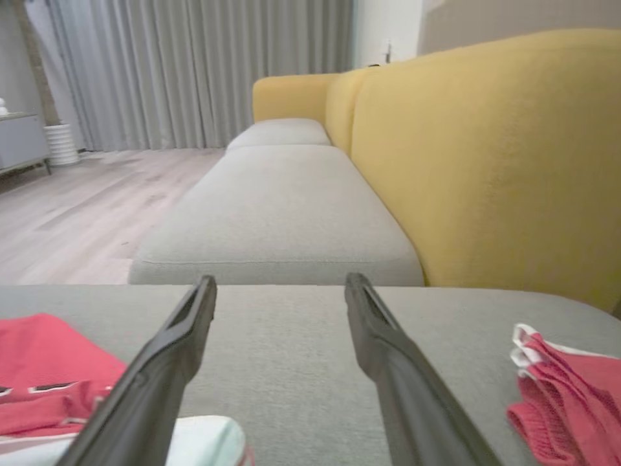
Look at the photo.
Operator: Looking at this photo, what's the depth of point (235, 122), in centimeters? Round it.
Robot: Point (235, 122) sits about 351 cm away.
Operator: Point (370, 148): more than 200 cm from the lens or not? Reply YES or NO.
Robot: NO
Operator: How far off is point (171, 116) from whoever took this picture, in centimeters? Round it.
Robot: I'd estimate 342 cm.
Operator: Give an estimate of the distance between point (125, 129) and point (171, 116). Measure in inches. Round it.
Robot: Somewhere around 22 in.
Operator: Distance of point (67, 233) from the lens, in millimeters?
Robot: Roughly 1432 mm from the viewpoint.
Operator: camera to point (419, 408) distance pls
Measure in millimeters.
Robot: 64 mm from the camera.
